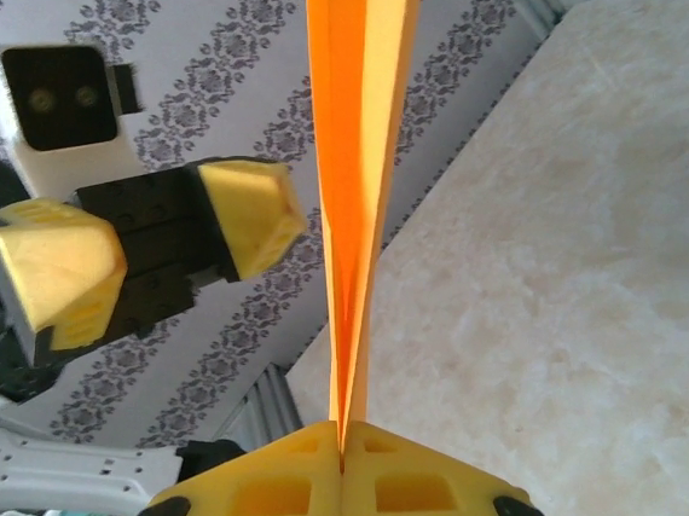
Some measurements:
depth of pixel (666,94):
0.46 m
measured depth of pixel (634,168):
0.44 m
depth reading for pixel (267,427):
0.69 m
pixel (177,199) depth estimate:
0.23 m
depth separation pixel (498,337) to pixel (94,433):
0.29 m
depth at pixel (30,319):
0.14 m
